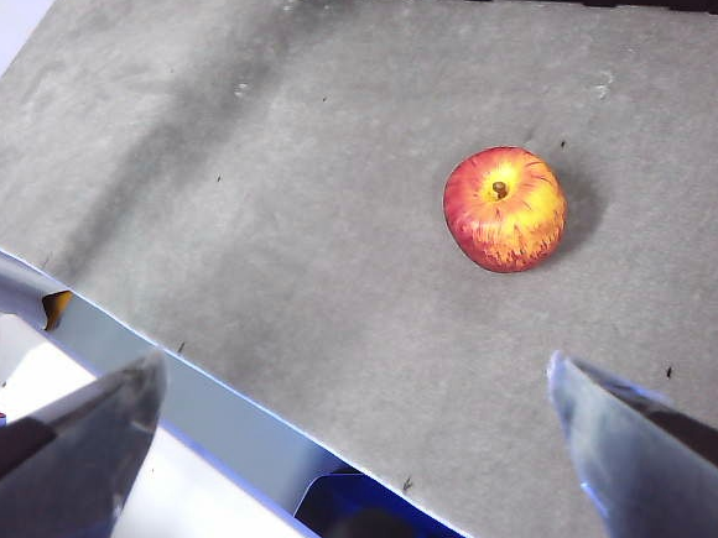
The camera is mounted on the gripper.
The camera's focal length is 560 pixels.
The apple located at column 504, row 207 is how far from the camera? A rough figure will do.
around 31 cm
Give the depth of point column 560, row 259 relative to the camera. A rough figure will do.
around 36 cm
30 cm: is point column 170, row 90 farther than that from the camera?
yes
